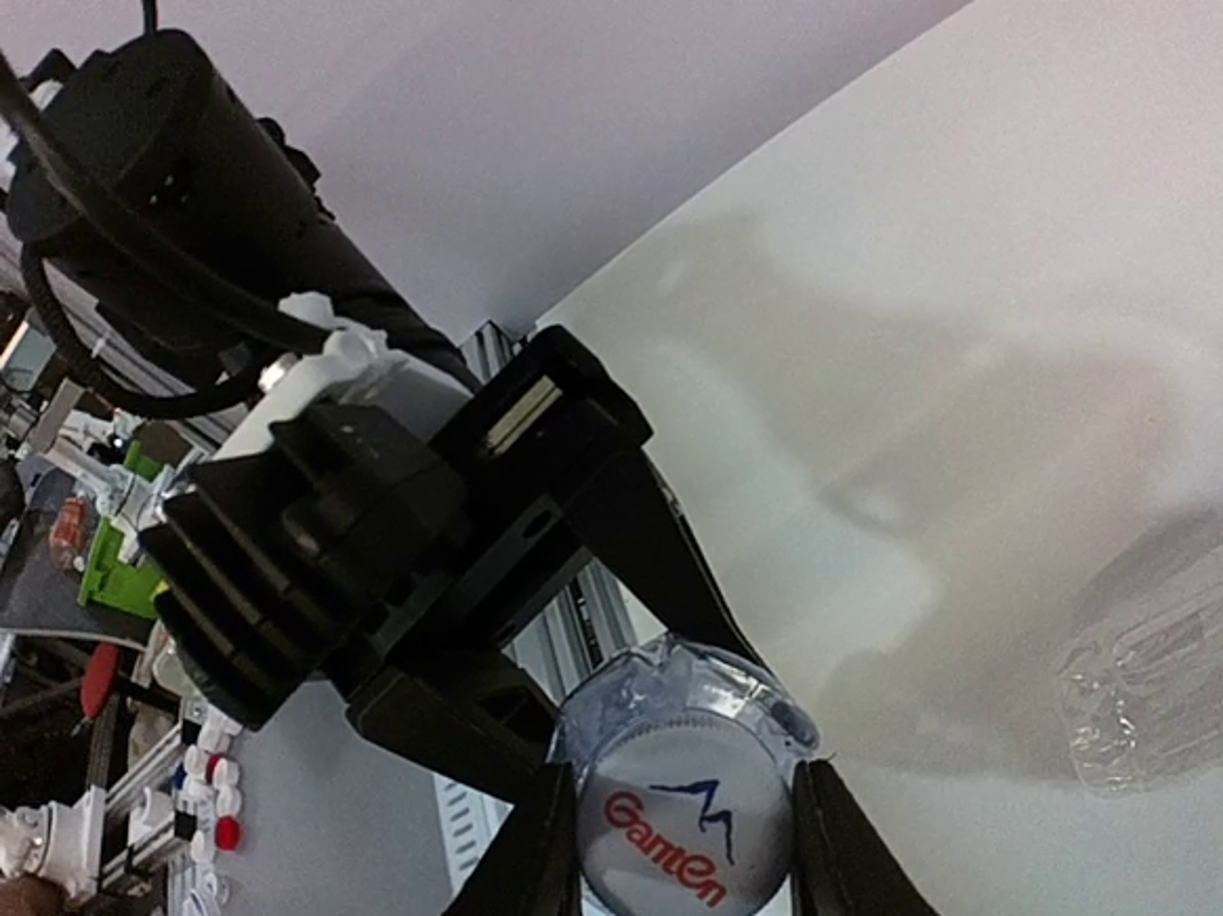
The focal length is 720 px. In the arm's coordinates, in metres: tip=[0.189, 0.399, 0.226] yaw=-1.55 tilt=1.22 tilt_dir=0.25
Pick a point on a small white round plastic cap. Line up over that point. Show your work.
Small white round plastic cap: at (683, 807)
Spot straight below the gripper: (684, 797)
Offset right in the picture ≈ 0.004 m
Offset up in the picture ≈ -0.003 m
Picture right, in the arm's axes = (cos(yaw), sin(yaw)) = (cos(-1.55), sin(-1.55)) = (0.021, -1.000)
Picture up, in the arm's axes = (-sin(yaw), cos(yaw)) = (1.000, 0.021)
Move = offset right · picture right + offset up · picture up = 0.004 · (0.021, -1.000) + (-0.003) · (1.000, 0.021) = (-0.003, -0.004) m
Goal = tip + move = (0.189, 0.399) + (-0.003, -0.004) = (0.186, 0.395) m
Length of the move = √((-0.003)² + (-0.004)²) = 0.005 m
Lined up already (within 0.02 m)? 0.005 < 0.02, so yes
